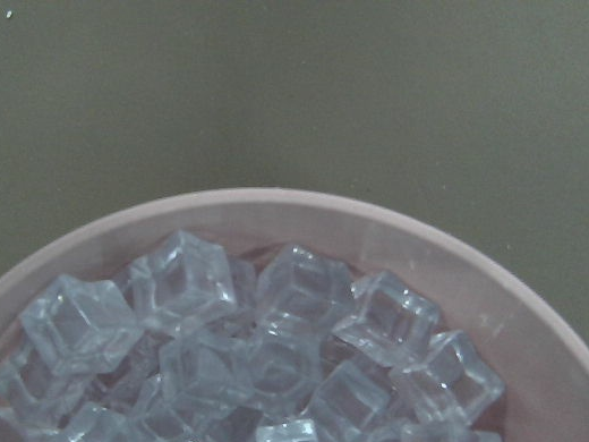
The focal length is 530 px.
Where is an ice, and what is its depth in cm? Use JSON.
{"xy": [83, 328], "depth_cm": 15.2}
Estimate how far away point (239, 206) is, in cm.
18.4
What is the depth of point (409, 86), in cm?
22.4
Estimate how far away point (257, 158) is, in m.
0.226
